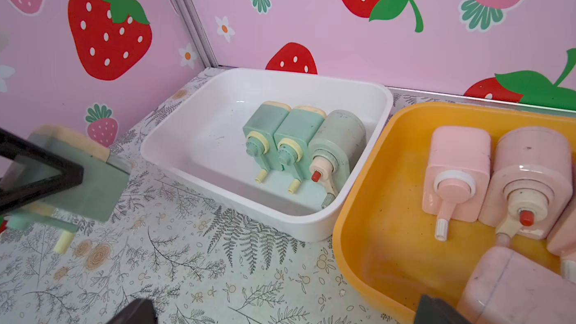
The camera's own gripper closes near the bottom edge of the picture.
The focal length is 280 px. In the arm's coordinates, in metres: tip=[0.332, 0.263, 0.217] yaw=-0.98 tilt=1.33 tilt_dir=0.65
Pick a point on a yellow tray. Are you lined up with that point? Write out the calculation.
Yellow tray: at (396, 264)
Where the gripper would land if it went straight down: below the image
Offset right in the image ≈ 0.075 m
Offset up in the image ≈ 0.117 m
Image right, in the arm's axes = (cos(yaw), sin(yaw)) = (cos(-0.98), sin(-0.98)) = (0.557, -0.830)
Image up, in the arm's axes = (-sin(yaw), cos(yaw)) = (0.830, 0.557)
Move = offset right · image right + offset up · image up = 0.075 · (0.557, -0.830) + 0.117 · (0.830, 0.557) = (0.139, 0.003) m
Goal = tip + move = (0.332, 0.263) + (0.139, 0.003) = (0.471, 0.266) m
Distance to move = √(0.139² + 0.003²) = 0.139 m
Lined up (within 0.02 m)? 0.139 ≥ 0.02, so no
